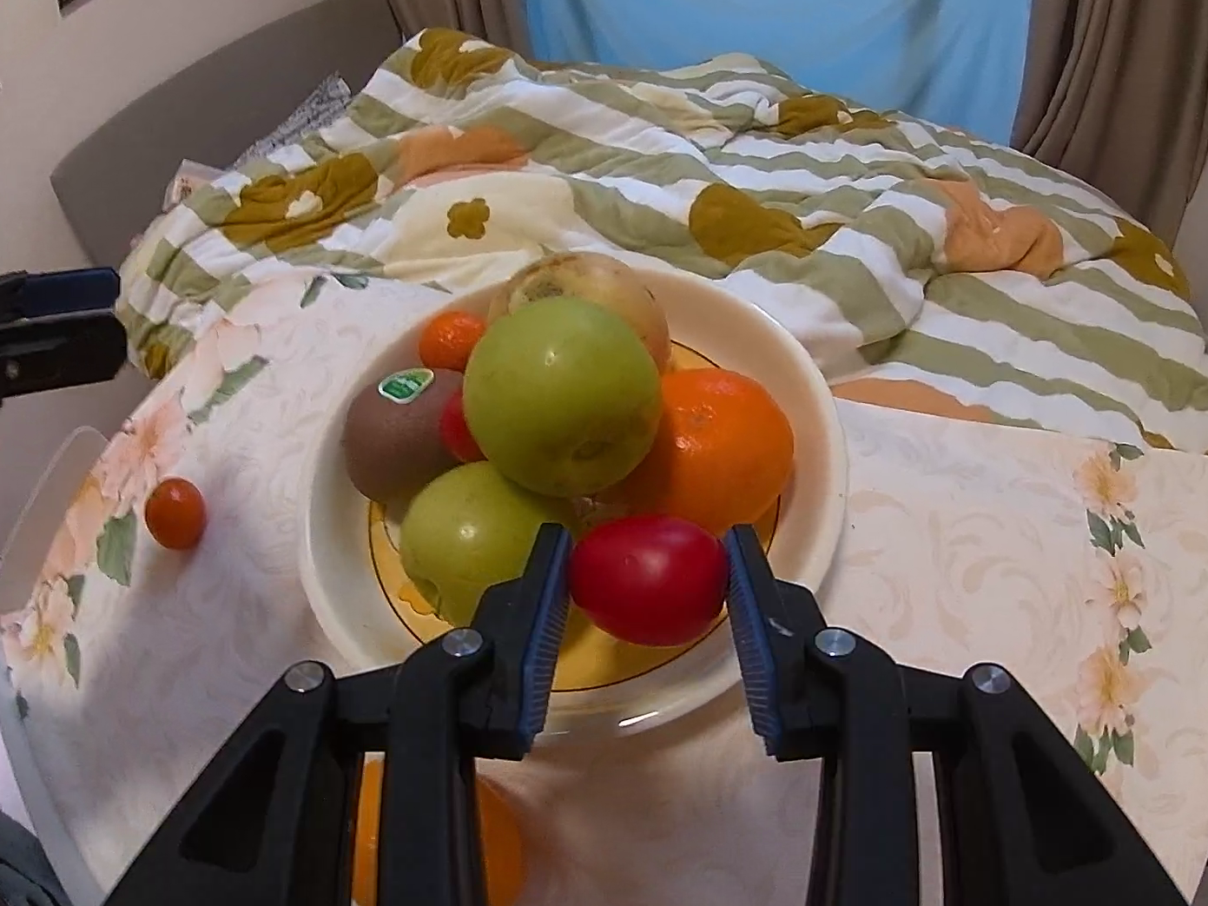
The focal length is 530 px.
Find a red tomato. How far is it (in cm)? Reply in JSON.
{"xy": [650, 580], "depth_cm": 10.2}
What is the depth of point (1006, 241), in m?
0.565
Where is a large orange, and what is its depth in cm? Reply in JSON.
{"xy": [717, 466], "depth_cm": 15.6}
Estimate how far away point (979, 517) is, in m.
0.179
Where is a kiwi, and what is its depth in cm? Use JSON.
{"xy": [393, 455], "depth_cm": 17.4}
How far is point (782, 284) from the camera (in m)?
0.466
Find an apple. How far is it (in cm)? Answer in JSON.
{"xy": [563, 388], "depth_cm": 12.4}
